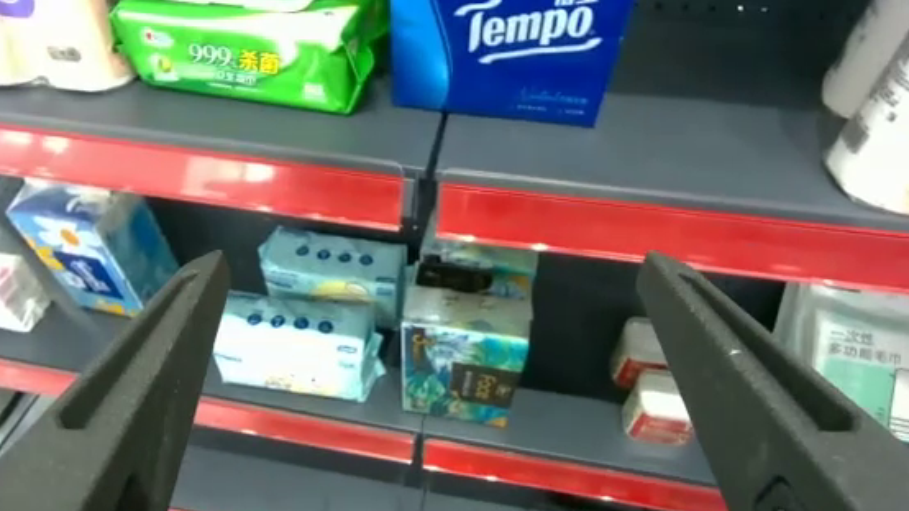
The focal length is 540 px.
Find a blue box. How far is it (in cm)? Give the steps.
Pixel: (504, 50)
Endpoints: (392, 56), (617, 56)
Span in pixels = 617 - 392 = 225 px
Real span ~ 15.5 cm
Depth = focal length * real span / span in pixels = 540 * 15.5 / 225 = 37.2 cm
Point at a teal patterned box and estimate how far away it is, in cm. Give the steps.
Pixel: (465, 331)
Endpoints: (402, 348), (524, 365)
Span in pixels = sqrt((524 - 402)**2 + (365 - 348)**2) = 123 px
Real span ~ 12.8 cm
Depth = focal length * real span / span in pixels = 540 * 12.8 / 123 = 56.2 cm
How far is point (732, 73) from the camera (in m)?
0.46
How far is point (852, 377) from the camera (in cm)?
62.3
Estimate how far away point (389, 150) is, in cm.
38.5
